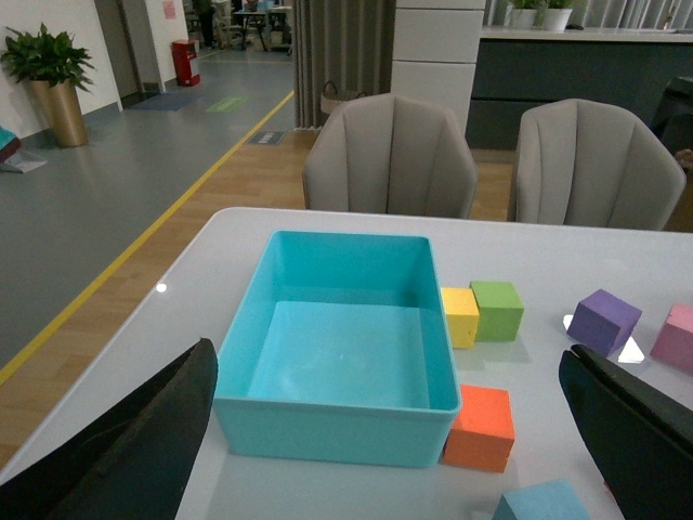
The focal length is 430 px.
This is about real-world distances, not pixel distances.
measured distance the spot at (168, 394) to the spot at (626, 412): 3.3 inches
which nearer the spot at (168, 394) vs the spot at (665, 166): The spot at (168, 394)
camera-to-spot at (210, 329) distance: 24.7 inches
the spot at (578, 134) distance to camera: 39.9 inches
